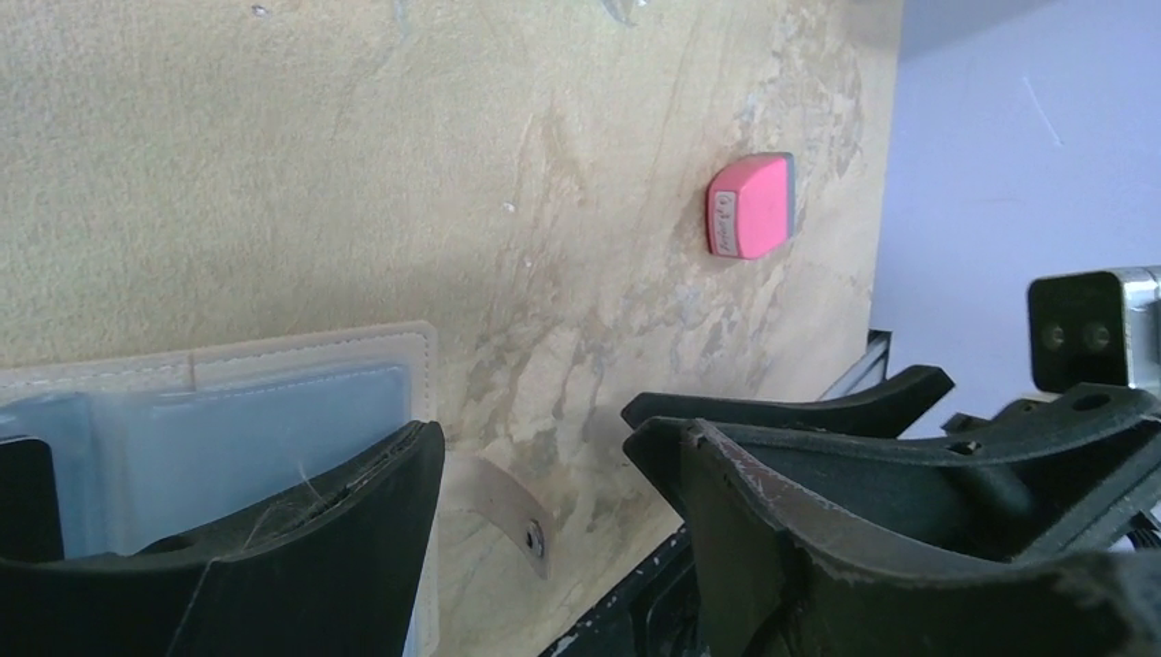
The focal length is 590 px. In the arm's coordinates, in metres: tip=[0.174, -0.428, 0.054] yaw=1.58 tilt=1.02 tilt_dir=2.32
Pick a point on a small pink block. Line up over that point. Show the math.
Small pink block: pixel (752, 188)
Where the gripper would land: (448, 396)
Error right in the picture: about 0.150 m
Error up in the picture: about 0.064 m
Picture right, in the arm's axes = (cos(yaw), sin(yaw)) = (cos(1.58), sin(1.58)) = (-0.009, 1.000)
Picture up, in the arm's axes = (-sin(yaw), cos(yaw)) = (-1.000, -0.009)
Move = error right * picture right + error up * picture up = 0.150 * (-0.009, 1.000) + 0.064 * (-1.000, -0.009) = (-0.065, 0.149) m
New position = tip + move = (0.174, -0.428) + (-0.065, 0.149) = (0.109, -0.279) m
Distance to move = sqrt((-0.065)^2 + 0.149^2) = 0.163 m
Lined up already (within 0.02 m)? 0.163 >= 0.02, so no
